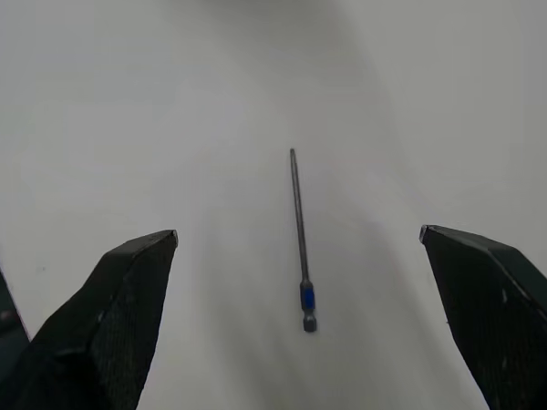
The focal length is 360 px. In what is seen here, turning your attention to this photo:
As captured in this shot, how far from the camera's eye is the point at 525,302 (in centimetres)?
6.3

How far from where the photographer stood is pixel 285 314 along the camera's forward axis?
17.6cm

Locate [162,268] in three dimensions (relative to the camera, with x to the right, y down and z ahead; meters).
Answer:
(-0.028, 0.016, 0.089)

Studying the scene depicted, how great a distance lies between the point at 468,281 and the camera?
80mm

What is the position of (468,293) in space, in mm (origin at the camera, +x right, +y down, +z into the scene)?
(43, 19, 80)

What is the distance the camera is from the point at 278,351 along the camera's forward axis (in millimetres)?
174

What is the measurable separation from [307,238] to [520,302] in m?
0.122

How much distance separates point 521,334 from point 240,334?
0.128m

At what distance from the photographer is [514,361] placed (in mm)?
65

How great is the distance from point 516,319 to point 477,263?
14 millimetres

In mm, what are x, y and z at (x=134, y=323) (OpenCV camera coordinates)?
(-27, 23, 70)

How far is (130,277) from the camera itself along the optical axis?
69 millimetres

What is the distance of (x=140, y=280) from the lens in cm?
7.4

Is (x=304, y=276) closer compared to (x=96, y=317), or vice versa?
(x=96, y=317)

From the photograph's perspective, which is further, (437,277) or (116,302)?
(437,277)

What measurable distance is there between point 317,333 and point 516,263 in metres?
0.121

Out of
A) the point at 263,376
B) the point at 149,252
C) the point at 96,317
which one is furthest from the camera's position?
the point at 263,376

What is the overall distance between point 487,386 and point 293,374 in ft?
0.379

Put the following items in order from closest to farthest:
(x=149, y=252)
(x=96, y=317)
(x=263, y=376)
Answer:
(x=96, y=317), (x=149, y=252), (x=263, y=376)

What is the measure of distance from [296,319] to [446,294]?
0.099 m

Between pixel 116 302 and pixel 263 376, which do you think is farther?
pixel 263 376

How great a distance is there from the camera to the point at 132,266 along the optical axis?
0.071 meters

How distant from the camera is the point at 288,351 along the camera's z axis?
17.4 centimetres
